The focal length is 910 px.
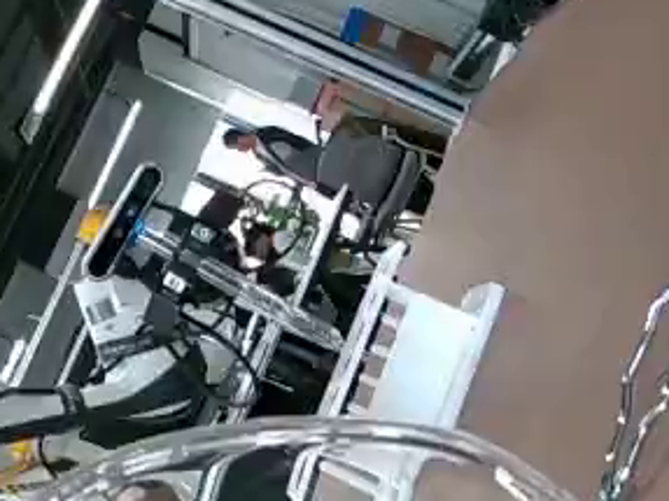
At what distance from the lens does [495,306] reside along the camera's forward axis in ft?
2.409

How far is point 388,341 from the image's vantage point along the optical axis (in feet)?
2.484

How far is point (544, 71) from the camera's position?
92.5cm

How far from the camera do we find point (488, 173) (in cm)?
98.6

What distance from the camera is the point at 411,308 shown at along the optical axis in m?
0.748

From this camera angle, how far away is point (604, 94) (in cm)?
69.0

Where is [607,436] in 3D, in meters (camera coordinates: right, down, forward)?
(0.137, 0.094, 0.441)

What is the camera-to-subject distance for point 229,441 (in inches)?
6.66

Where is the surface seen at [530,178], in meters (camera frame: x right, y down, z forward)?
(0.175, -0.064, 0.802)

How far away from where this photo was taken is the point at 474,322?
74.2 centimetres

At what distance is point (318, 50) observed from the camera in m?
1.290
